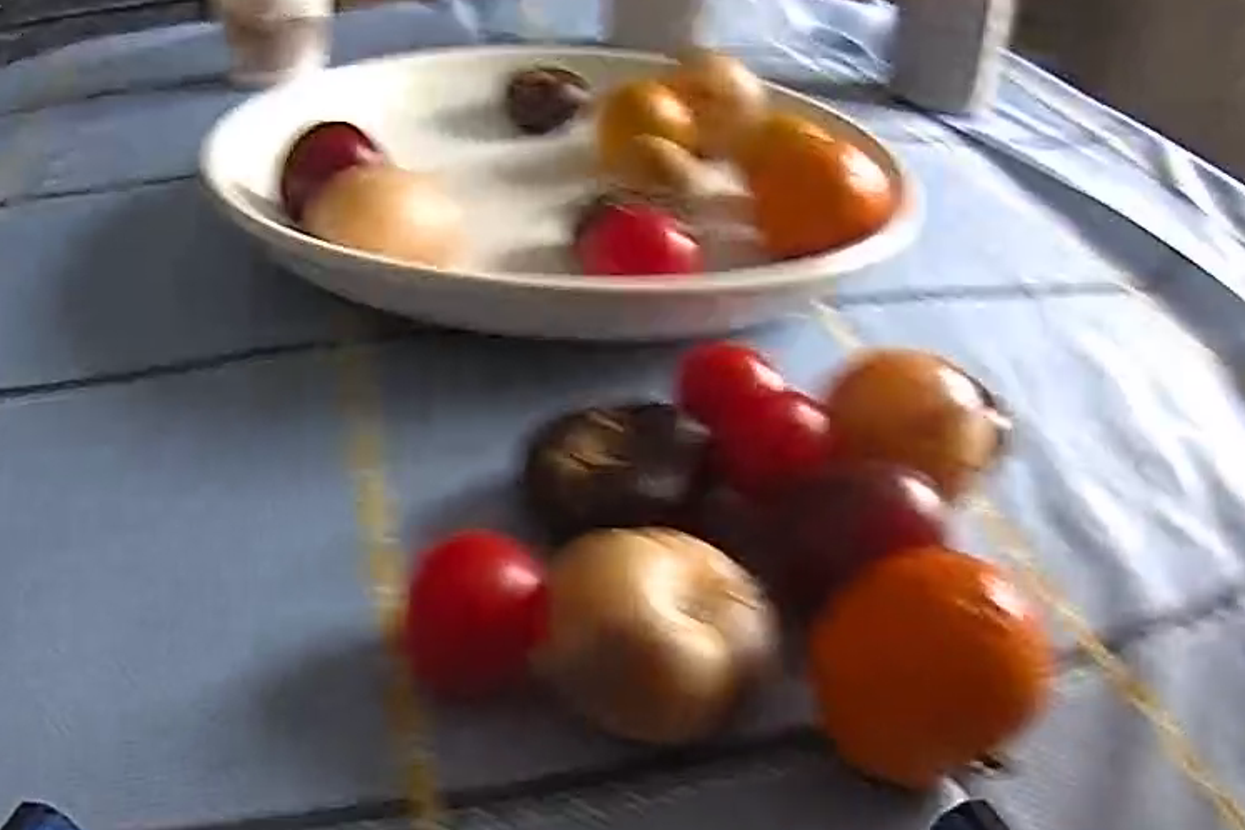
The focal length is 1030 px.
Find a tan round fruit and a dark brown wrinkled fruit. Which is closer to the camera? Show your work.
Tan round fruit: at (372, 210), depth: about 29.6 cm
Dark brown wrinkled fruit: at (595, 465), depth: about 23.1 cm
Comparison: 23.1 < 29.6
Closer: dark brown wrinkled fruit
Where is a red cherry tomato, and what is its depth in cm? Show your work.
Pixel: (475, 600)
Edges: (475, 532), (475, 697)
Apparent size = 697 - 532 = 165 px
Actual size: about 3.2 cm
Depth = focal length * actual size / apparent size = 1030 * 3.2 / 165 = 20.0 cm
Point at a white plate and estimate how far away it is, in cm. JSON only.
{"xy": [437, 112], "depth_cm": 43.4}
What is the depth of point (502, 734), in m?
0.198
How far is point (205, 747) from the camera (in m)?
0.193
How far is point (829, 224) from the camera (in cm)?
30.9
